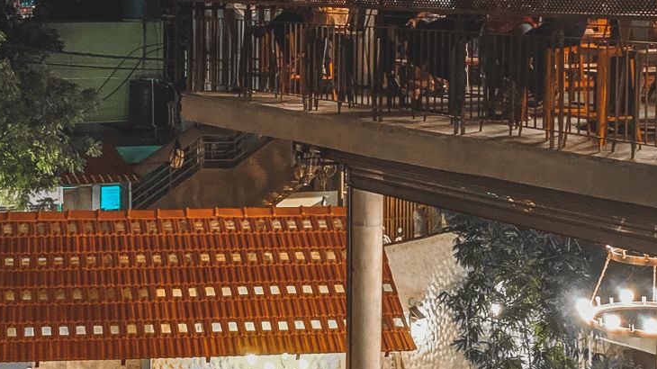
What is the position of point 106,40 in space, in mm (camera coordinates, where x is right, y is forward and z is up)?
(-6212, 39410, 4043)

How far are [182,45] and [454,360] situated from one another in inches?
260

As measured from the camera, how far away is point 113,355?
537 inches

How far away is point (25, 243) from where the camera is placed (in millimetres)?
14511

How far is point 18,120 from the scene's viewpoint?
21863mm

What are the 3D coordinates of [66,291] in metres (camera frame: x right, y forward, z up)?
(-2.62, 14.12, -1.07)

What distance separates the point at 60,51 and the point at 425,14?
27.5 meters

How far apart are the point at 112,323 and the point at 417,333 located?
441cm

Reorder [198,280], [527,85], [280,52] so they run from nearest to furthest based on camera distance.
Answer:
[527,85] → [280,52] → [198,280]

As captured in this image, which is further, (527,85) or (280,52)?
(280,52)

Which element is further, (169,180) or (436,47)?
(169,180)

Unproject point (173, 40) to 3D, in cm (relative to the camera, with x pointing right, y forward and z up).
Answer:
(-138, 1250, 128)

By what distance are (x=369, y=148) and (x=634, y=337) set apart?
15.3 feet

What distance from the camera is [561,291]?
16.7 metres

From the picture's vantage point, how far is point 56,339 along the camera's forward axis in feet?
44.7

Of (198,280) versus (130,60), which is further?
(130,60)

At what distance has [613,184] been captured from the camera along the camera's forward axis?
7.95 m

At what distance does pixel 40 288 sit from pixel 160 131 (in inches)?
1001

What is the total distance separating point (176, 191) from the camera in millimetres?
19676

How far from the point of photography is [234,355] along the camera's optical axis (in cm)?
1412

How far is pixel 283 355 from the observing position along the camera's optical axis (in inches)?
585

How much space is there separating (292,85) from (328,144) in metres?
2.12

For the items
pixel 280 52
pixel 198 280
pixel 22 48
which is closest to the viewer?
pixel 280 52
